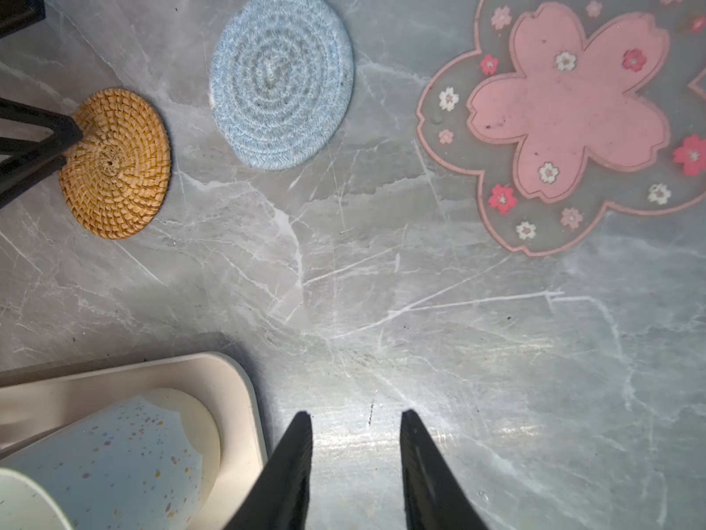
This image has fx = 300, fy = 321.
I'm trying to tell which is farther from the camera, the spot at pixel (33, 55) or the spot at pixel (392, 331).
The spot at pixel (33, 55).
distance the spot at pixel (452, 66) and the spot at pixel (515, 439)
No need to be exact.
210 mm.
Now find how far the spot at pixel (208, 472) is from the spot at pixel (33, 55). No need to be exact.
345 mm.
Need depth of the spot at pixel (179, 396) from the camera. No need to be exact.
208 mm.
In three-dimensional space, how far apart are the spot at pixel (696, 139) and the spot at pixel (392, 331)? No need to be exact.
184 mm.
